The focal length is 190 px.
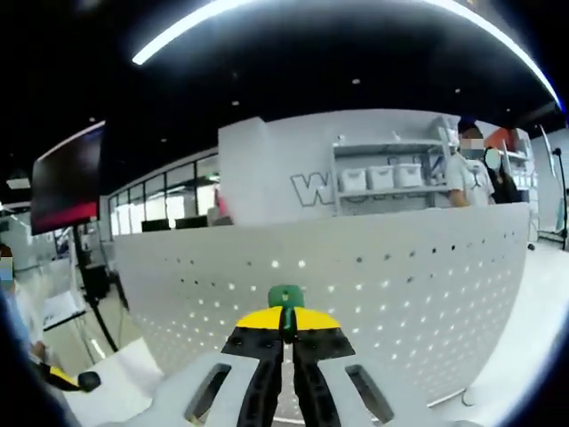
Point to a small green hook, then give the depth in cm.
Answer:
[285, 297], 12.1 cm

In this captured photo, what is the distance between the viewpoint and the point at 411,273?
0.473 ft

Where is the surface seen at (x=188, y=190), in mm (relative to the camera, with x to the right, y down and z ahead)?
(-2181, -636, 3676)

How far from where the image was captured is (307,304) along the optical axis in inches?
6.64

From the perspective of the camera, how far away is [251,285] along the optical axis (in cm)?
18.0

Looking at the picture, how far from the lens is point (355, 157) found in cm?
233.3

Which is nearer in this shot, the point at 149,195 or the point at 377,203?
the point at 377,203

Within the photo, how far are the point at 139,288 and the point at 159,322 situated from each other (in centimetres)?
6.9

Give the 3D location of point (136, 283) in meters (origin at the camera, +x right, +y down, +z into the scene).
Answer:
(-0.266, 0.111, 0.238)

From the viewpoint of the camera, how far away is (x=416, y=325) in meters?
0.144

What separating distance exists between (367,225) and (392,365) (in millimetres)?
183

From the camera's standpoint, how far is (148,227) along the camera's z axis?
90.86 inches

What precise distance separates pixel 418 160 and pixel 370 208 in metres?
1.102

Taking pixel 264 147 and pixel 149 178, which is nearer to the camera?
pixel 264 147

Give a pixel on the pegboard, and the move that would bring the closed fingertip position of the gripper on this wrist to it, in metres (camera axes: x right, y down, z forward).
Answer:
(373, 294), offset (0.069, 0.014, 0.026)

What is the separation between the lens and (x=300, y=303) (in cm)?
12.0

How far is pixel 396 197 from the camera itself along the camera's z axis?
90.09 inches

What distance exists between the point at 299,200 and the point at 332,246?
2.547m

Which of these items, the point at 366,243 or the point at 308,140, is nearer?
the point at 366,243
